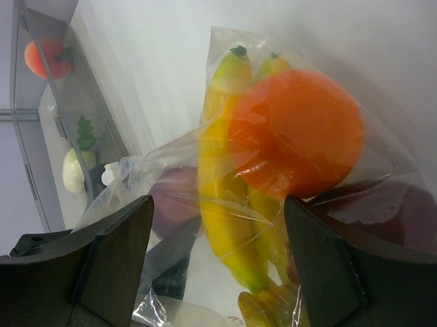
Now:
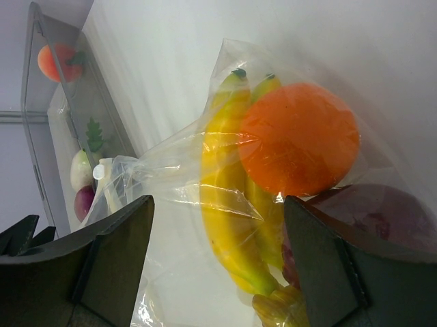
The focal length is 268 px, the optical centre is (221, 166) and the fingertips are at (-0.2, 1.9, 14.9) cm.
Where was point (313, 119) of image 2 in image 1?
[310, 114]
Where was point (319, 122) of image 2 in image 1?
[317, 116]
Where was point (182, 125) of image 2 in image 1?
[175, 120]
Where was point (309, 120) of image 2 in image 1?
[306, 114]
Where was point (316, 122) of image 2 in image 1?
[314, 117]
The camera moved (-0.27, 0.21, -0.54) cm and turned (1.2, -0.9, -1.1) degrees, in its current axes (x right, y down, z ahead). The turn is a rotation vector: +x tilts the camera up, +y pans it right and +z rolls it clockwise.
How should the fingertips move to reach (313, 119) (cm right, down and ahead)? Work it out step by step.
In image 1: (310, 114)
Lens distortion: small
Without the rotation = (310, 114) rotated by (-1.2, 0.9, 1.1) degrees = (315, 121)
Disparity in x = 315 - 313 = 2 px, too small to triangulate
Depth by eye ≈ 14.5 cm
Right of the camera = (x - centre x) * depth / focal length = (313 - 221) * 14.5 / 268 = 5.0 cm
Down from the camera = (y - centre y) * depth / focal length = (119 - 166) * 14.5 / 268 = -2.5 cm
Offset = (right, down, depth) - fingertips = (5.0, -2.5, 14.5) - (-0.2, 1.9, 14.9) = (5.2, -4.4, -0.4) cm
Between the fingers? no
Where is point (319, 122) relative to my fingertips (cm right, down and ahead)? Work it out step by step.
In image 1: (317, 116)
Lens distortion: small
Without the rotation = (317, 116) rotated by (-1.2, 0.9, 1.1) degrees = (322, 123)
Disparity in x = 322 - 319 = 3 px, too small to triangulate
Depth by eye ≈ 14.4 cm
Right of the camera = (x - centre x) * depth / focal length = (319 - 221) * 14.4 / 268 = 5.3 cm
Down from the camera = (y - centre y) * depth / focal length = (122 - 166) * 14.4 / 268 = -2.4 cm
Offset = (right, down, depth) - fingertips = (5.3, -2.4, 14.4) - (-0.2, 1.9, 14.9) = (5.5, -4.3, -0.5) cm
Between the fingers? no
